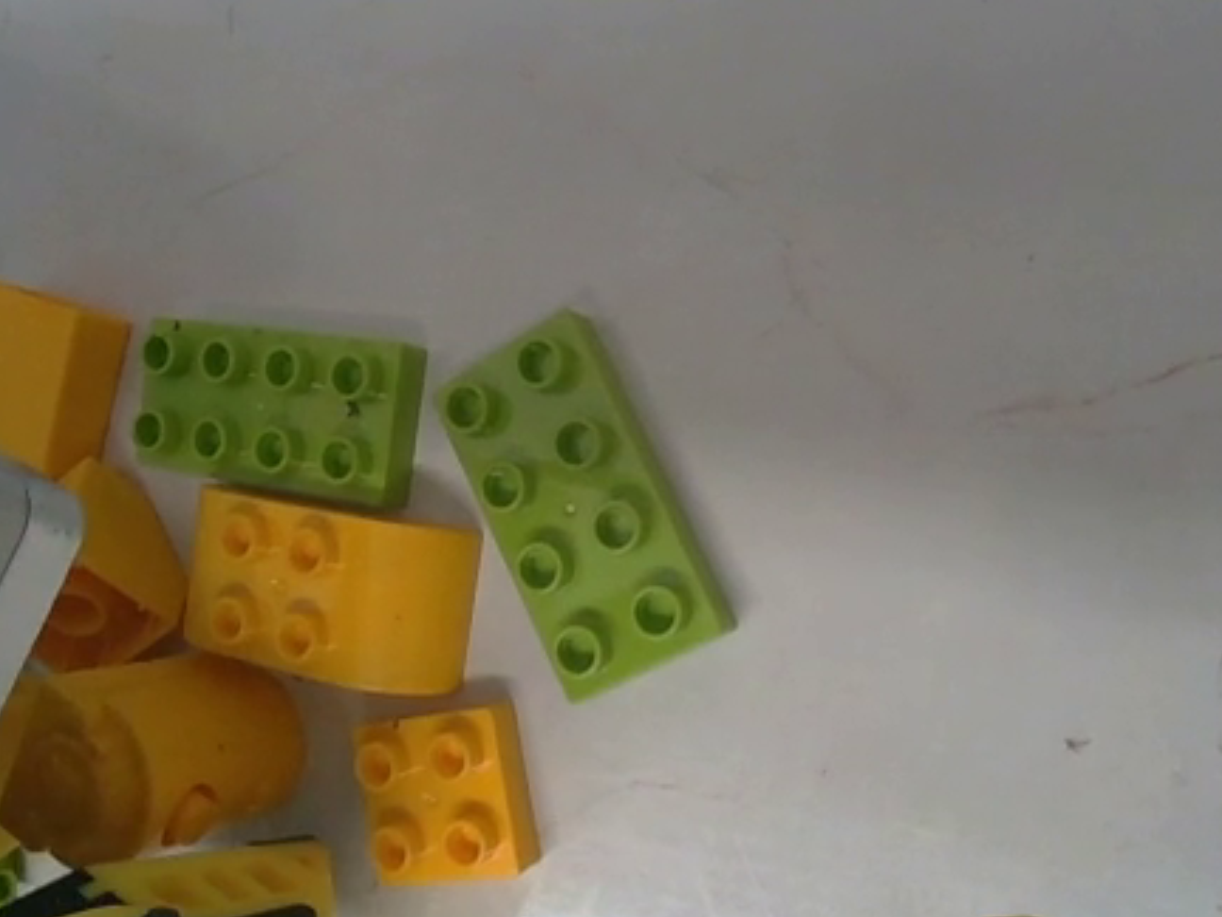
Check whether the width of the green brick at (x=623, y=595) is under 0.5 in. no
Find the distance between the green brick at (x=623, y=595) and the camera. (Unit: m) It's 0.193 m away.
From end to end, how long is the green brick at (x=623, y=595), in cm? 6.2 cm, roughly.
